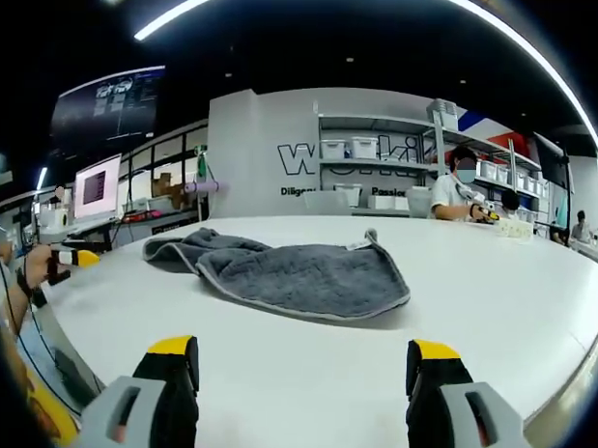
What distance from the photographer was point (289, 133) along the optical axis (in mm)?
3216

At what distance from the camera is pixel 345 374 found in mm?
114

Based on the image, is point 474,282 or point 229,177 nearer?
point 474,282

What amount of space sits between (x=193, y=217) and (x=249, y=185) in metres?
1.099

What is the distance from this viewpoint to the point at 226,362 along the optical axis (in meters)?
0.126

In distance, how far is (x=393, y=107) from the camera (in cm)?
294.3

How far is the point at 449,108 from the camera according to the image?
218.0 centimetres

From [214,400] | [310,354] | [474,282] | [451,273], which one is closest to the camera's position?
[214,400]

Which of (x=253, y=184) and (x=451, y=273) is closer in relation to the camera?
(x=451, y=273)

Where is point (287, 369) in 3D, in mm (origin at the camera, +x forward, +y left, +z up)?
(123, 9, -107)

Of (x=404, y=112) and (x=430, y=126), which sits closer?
(x=430, y=126)

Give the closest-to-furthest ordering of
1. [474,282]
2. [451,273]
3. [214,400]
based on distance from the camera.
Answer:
1. [214,400]
2. [474,282]
3. [451,273]

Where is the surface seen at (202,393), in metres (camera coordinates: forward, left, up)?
(0.091, 0.068, -0.114)

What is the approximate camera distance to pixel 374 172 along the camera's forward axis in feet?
10.489

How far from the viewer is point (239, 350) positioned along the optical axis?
14.2 cm

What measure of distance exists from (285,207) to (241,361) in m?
3.286

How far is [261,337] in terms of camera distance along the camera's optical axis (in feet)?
0.534

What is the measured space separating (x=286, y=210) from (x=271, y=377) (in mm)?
3309

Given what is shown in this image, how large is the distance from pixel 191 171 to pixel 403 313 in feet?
13.801

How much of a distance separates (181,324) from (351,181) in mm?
3335

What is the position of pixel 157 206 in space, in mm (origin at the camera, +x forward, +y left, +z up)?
(2387, 2005, 305)

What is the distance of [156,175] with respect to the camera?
3648mm

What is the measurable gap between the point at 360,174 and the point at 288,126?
1.474m
